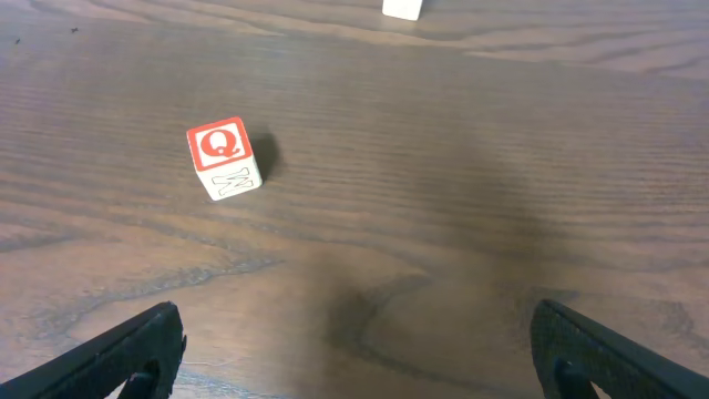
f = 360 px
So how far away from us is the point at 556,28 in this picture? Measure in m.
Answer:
I'd estimate 0.299 m.
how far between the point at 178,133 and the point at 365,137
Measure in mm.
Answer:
Looks like 119 mm.
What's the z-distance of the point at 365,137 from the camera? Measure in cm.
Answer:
The depth is 23.4 cm.
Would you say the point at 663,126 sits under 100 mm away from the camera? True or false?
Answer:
False
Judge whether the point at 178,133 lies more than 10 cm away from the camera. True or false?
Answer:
True
